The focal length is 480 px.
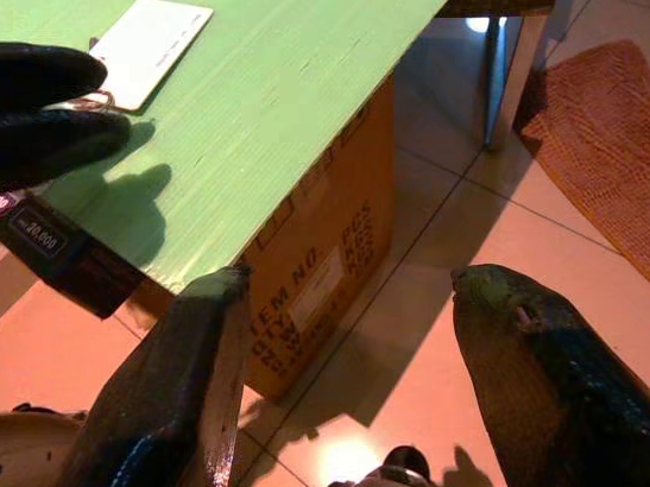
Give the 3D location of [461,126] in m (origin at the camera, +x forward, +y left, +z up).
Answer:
(0.873, -0.249, 0.215)

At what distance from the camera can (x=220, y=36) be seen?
0.253 meters

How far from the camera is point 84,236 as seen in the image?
210 millimetres

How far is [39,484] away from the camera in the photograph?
1.064ft

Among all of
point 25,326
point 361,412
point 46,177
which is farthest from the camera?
point 25,326

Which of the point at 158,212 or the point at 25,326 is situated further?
the point at 25,326

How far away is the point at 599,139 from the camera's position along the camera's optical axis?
2.663 ft

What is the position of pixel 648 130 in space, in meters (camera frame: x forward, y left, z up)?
(0.803, -0.544, 0.191)

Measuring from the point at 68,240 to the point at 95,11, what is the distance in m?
0.153

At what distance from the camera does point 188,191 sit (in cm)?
21.0

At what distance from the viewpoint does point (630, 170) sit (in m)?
0.783

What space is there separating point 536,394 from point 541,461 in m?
0.010

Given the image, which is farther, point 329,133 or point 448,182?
point 448,182

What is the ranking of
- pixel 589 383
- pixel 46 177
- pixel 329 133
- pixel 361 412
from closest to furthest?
1. pixel 589 383
2. pixel 46 177
3. pixel 329 133
4. pixel 361 412

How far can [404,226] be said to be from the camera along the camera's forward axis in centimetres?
82.2

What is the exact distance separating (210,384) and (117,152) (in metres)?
0.190

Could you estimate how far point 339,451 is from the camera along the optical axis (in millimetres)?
693

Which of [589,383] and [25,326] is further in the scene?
[25,326]

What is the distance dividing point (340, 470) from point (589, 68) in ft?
2.685

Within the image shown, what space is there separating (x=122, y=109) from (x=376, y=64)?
12.8 cm

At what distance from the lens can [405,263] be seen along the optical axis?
79.5 cm

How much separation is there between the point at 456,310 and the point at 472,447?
0.648 m

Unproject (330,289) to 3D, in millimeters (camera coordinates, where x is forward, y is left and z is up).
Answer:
(653, -6, -63)
